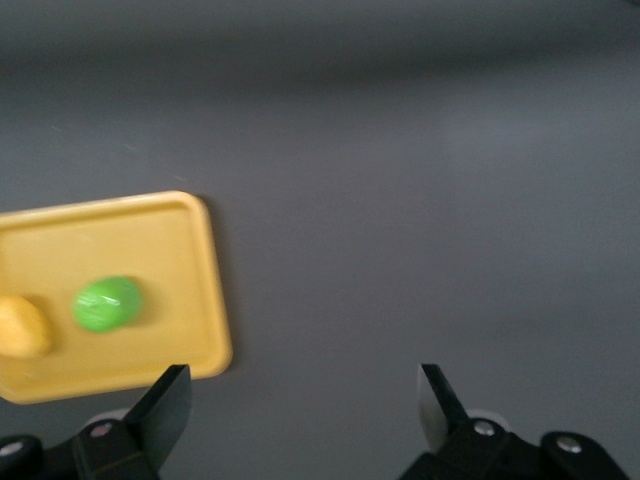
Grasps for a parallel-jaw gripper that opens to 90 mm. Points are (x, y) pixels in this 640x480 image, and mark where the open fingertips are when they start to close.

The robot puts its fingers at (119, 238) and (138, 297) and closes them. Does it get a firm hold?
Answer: No

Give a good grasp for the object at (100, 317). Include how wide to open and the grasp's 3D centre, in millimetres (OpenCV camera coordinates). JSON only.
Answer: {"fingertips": [[94, 274], [127, 330]], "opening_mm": 90, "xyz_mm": [-295, 85, 536]}

